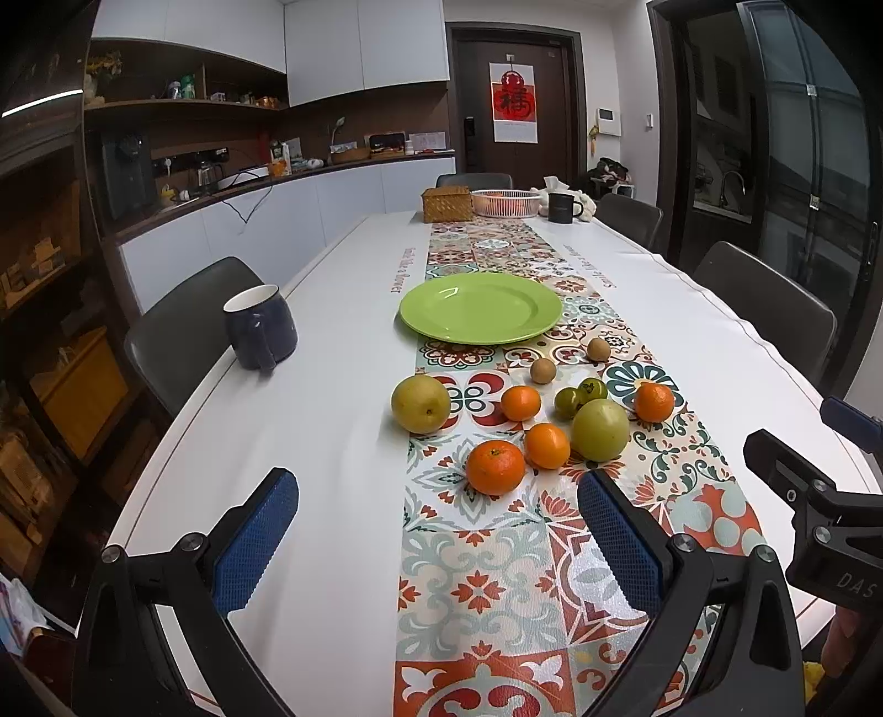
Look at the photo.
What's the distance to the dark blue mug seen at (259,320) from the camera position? Approximately 0.353 m.
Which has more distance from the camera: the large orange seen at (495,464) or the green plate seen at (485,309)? The more distant is the green plate.
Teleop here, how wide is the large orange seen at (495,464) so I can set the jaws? 0.041 m, roughly.
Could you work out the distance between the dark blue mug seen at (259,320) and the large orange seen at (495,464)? My estimate is 0.306 m.
